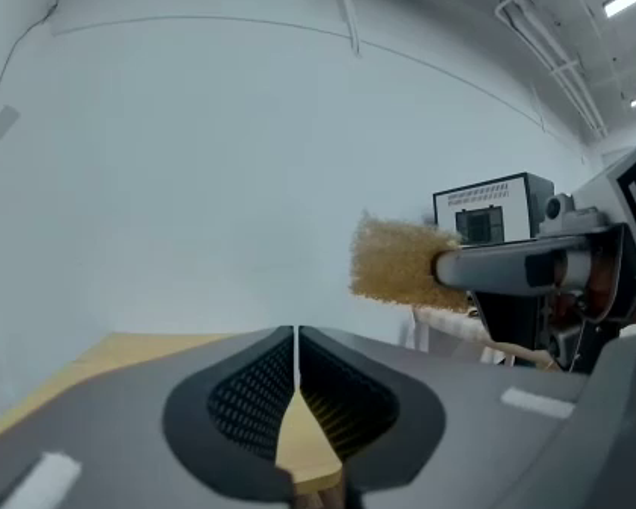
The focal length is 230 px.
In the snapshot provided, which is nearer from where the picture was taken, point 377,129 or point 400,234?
point 400,234

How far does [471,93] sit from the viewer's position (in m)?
1.264

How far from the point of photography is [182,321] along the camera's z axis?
74.0cm

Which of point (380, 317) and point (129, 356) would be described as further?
point (380, 317)

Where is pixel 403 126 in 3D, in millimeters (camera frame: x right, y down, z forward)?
(454, -637, 1028)

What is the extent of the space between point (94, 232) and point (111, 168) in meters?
0.246

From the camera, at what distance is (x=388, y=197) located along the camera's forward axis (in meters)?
0.999

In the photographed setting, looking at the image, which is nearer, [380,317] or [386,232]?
[386,232]

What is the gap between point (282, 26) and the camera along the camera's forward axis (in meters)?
0.782

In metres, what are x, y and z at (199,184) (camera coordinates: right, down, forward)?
(-0.430, -0.248, 0.731)

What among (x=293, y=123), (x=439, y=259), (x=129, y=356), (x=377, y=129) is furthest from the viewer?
(x=377, y=129)

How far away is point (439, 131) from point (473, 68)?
3.136ft

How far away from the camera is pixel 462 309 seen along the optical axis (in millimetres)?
149

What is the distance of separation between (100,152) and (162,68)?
439mm

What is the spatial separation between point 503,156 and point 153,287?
2230 millimetres

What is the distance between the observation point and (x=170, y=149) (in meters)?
0.681

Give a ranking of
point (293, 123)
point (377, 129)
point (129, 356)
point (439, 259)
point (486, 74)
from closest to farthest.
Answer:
point (439, 259) < point (129, 356) < point (293, 123) < point (377, 129) < point (486, 74)

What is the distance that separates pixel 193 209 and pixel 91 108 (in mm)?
644

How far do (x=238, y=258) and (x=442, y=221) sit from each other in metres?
0.845

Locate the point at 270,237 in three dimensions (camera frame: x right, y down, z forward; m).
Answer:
(-0.176, -0.063, 0.831)

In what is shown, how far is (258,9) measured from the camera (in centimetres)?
72.6

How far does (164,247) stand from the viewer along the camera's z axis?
703 millimetres

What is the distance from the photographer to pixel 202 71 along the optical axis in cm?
68.6
